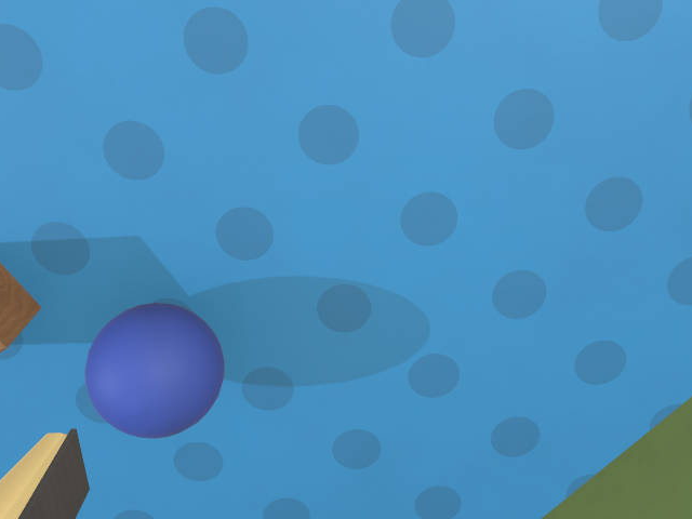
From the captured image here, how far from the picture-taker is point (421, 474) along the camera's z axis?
0.244m

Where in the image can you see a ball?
[155,370]

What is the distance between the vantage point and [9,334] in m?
0.194

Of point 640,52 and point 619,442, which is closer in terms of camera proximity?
point 640,52

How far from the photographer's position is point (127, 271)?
8.27 inches

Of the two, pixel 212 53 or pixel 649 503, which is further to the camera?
pixel 649 503

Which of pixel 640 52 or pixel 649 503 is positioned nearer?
pixel 640 52

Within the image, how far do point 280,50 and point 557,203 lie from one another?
9.4 cm

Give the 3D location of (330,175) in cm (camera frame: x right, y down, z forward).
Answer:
(-0.5, -2.5, 19.9)

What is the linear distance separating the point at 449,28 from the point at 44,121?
11.6 centimetres

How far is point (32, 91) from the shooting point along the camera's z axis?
0.188m

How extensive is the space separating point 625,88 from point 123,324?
157 millimetres

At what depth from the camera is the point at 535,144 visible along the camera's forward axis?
0.196m

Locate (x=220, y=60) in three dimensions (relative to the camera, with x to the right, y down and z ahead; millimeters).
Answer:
(-35, -55, 185)

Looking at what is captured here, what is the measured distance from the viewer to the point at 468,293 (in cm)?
21.5

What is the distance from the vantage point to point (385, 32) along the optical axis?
7.21 inches

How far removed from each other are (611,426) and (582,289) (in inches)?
2.25

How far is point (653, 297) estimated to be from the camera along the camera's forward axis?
0.217 meters
